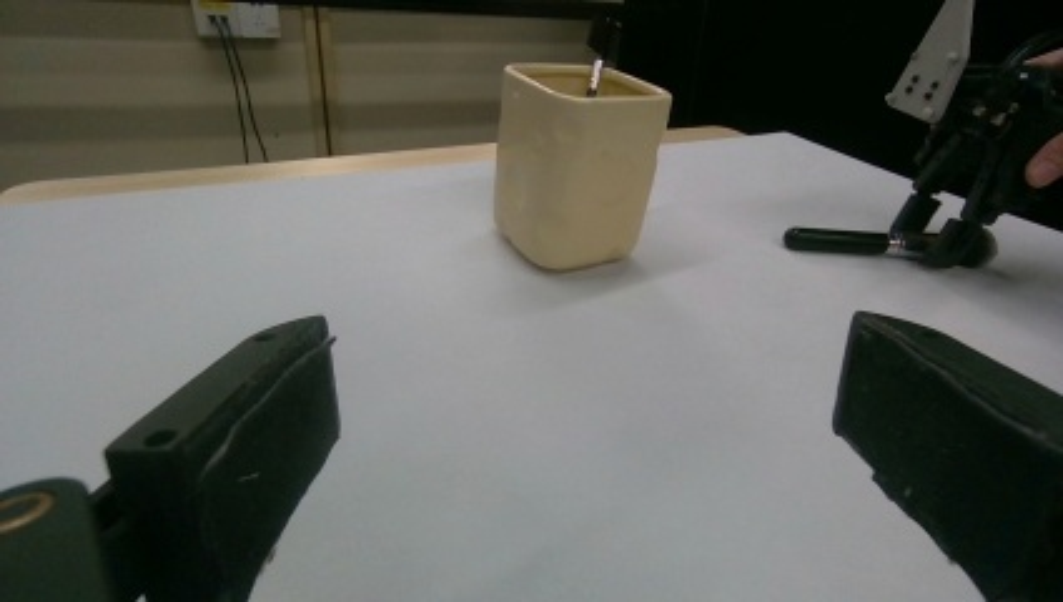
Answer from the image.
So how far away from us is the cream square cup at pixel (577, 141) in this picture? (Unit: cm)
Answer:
29.0 cm
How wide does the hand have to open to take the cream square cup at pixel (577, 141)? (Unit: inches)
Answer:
3.8 in
